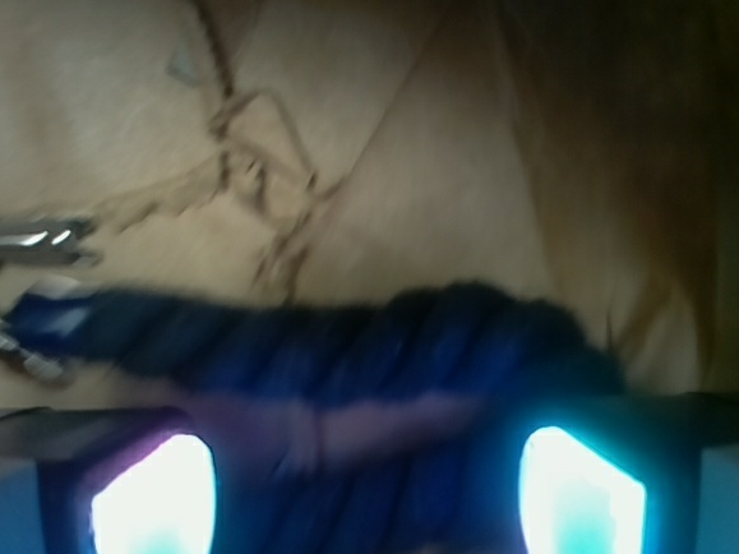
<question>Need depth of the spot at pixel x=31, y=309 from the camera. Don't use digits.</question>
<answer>eight centimetres</answer>
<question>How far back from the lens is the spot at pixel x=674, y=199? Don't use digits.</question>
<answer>eight centimetres</answer>
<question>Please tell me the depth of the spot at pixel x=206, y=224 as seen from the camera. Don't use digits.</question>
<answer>eight centimetres</answer>
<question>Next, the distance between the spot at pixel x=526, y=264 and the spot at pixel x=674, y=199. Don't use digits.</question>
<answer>three centimetres</answer>
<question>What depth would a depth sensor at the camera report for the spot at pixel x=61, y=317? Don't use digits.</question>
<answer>eight centimetres</answer>
